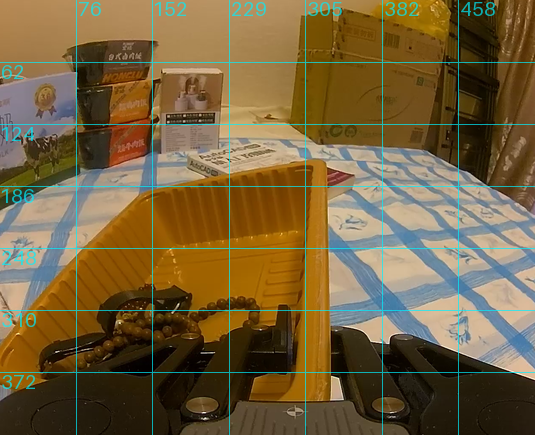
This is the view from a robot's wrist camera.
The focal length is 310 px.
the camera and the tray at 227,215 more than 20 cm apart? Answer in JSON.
{"result": true}
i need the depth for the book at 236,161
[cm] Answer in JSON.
{"result_cm": 57.6}
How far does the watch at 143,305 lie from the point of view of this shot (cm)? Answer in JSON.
{"result_cm": 19.6}
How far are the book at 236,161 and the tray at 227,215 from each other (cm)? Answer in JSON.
{"result_cm": 26.9}
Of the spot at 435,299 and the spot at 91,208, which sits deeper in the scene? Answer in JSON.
{"result": "spot at 91,208"}
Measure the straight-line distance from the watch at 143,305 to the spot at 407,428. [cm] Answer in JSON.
{"result_cm": 18.7}
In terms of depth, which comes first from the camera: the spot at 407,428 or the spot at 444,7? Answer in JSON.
{"result": "spot at 407,428"}
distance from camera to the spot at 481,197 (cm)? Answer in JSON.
{"result_cm": 62.7}
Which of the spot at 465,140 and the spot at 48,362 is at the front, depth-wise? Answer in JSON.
{"result": "spot at 48,362"}
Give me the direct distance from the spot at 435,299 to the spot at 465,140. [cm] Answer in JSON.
{"result_cm": 151.2}
